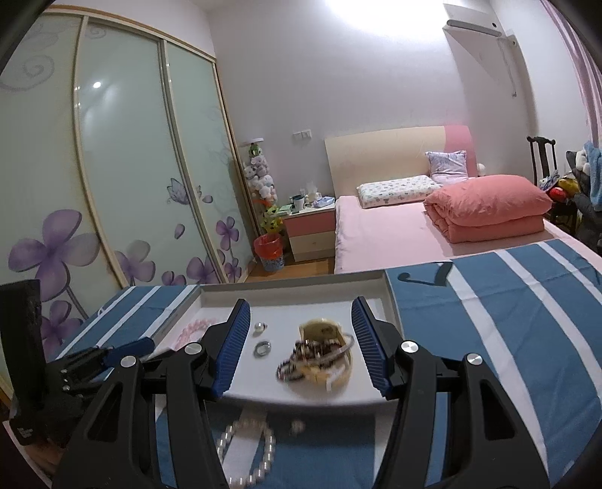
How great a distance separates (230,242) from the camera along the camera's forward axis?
1.919 meters

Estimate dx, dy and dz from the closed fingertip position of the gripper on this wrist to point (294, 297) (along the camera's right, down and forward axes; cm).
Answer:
(-1.2, 4.7, 22.8)

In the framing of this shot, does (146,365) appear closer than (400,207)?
Yes

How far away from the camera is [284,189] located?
2.261 meters

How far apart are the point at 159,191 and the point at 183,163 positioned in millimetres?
310

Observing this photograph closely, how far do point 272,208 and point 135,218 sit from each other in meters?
1.326

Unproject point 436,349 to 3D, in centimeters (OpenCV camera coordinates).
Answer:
(14.9, 11.6, 20.6)

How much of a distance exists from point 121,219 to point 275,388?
1.153m

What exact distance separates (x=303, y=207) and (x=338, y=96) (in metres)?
1.115

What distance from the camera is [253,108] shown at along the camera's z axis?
1987 mm

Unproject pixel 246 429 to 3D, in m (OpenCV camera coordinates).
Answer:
(-0.053, 0.180, 0.168)

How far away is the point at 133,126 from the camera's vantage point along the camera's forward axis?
3.130 ft

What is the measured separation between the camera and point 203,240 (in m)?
1.597

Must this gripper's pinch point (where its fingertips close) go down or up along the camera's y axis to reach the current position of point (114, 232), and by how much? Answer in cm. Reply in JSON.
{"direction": "up", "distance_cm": 9.4}

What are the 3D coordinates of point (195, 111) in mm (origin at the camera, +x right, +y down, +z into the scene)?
(-866, -1079, 1529)

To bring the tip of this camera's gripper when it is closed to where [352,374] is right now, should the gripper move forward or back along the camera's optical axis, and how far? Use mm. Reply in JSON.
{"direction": "forward", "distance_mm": 82}

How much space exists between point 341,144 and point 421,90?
1.010 m

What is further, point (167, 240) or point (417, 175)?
point (417, 175)

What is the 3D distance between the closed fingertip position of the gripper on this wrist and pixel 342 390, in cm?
13.3

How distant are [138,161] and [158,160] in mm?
174

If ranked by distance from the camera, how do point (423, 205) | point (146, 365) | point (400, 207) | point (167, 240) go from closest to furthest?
point (146, 365)
point (167, 240)
point (423, 205)
point (400, 207)

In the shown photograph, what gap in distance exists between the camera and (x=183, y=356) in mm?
68

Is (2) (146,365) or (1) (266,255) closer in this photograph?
(2) (146,365)

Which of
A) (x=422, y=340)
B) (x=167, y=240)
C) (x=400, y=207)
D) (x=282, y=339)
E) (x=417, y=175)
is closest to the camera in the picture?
(x=422, y=340)

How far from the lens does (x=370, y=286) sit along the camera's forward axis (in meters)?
0.328

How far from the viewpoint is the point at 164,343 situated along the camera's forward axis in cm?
28.7

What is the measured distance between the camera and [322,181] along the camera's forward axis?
7.112 feet
